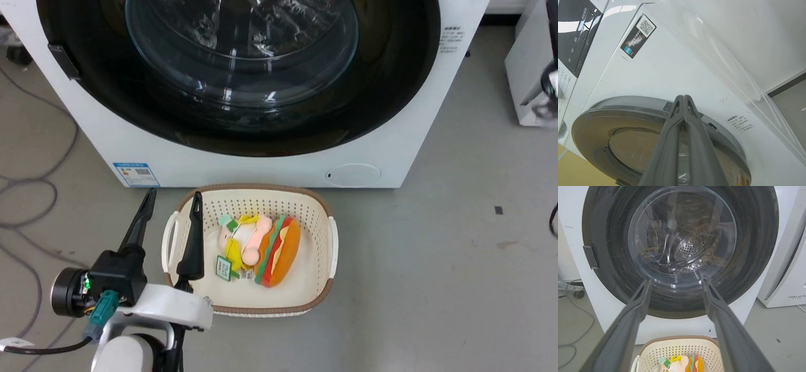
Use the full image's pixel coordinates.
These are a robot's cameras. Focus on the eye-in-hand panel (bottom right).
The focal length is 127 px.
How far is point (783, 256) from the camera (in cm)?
66.3
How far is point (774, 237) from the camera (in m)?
0.312
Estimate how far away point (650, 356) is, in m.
0.471
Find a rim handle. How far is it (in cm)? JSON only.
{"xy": [590, 257], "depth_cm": 30.4}
